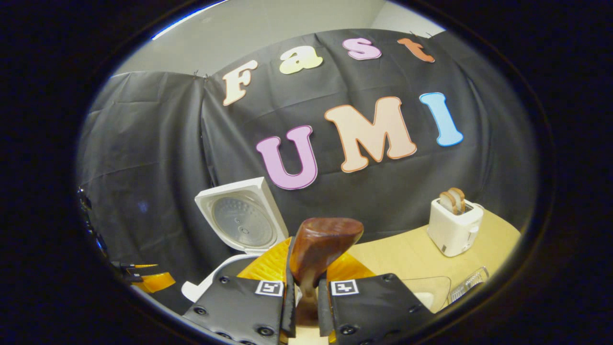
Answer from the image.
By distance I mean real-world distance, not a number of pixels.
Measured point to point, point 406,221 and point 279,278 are 72.4 cm apart.
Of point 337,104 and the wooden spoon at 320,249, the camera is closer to the wooden spoon at 320,249.
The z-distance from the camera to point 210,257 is 60.1 cm.
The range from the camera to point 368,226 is 63.6 cm.
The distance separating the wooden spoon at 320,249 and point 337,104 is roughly 67.1 cm.
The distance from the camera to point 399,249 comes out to 43.1 cm.
